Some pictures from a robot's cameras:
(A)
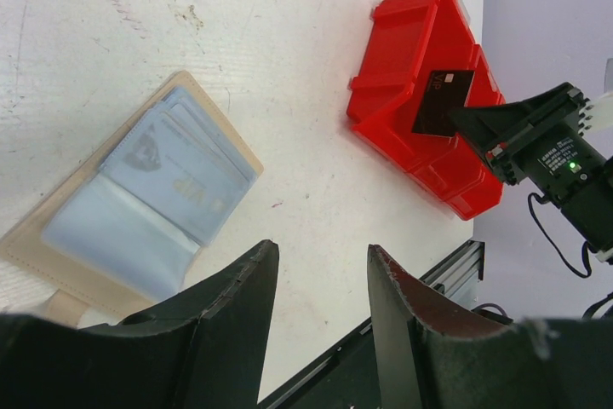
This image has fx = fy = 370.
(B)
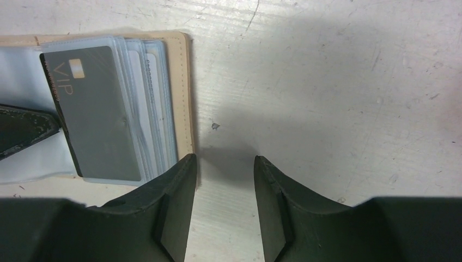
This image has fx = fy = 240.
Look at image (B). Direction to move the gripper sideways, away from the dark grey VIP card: right.
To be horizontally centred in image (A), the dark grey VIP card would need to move left.
